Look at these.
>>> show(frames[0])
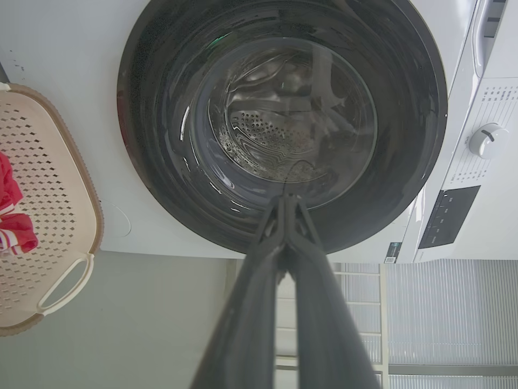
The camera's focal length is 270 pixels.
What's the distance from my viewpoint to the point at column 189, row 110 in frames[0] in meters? 0.451 m
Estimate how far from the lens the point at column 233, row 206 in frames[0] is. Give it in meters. 0.526 m
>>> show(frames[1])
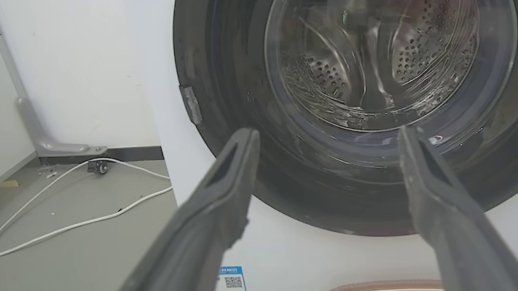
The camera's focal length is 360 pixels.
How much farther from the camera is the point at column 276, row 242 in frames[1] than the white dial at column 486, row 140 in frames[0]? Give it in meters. 0.194 m
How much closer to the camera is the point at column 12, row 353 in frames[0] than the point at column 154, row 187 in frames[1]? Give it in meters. 0.627 m
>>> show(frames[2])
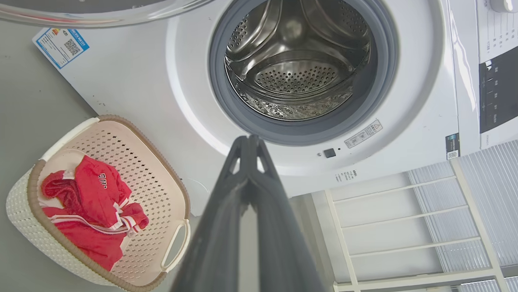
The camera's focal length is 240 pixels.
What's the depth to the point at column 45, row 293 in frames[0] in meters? 0.434 m
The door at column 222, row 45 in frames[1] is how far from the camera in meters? 0.414 m
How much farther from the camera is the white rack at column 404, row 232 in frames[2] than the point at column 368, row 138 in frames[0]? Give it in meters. 1.421 m
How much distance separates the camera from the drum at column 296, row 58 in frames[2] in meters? 0.800 m
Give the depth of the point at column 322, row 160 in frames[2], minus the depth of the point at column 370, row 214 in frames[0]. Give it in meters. 0.112 m
